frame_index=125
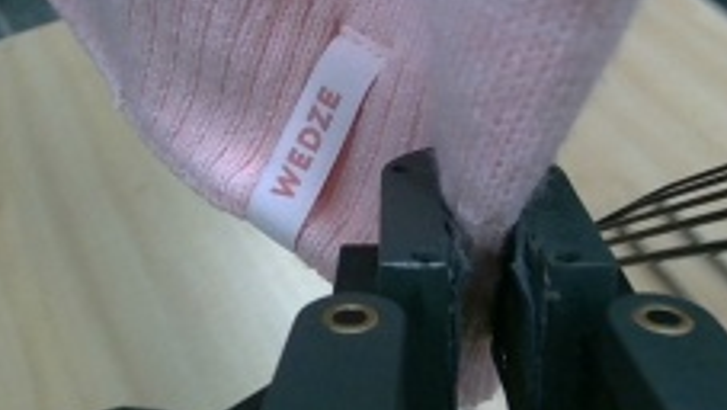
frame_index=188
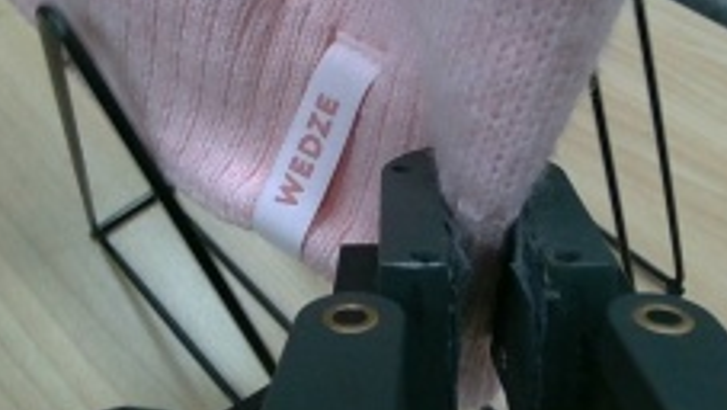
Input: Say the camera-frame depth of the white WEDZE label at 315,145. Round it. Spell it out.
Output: fourteen centimetres
